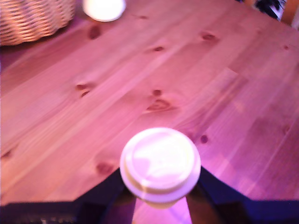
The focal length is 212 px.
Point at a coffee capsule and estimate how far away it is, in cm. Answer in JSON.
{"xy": [160, 165], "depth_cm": 8.4}
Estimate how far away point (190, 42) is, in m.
0.430
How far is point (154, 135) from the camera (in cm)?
9.3
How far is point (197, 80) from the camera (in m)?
0.377
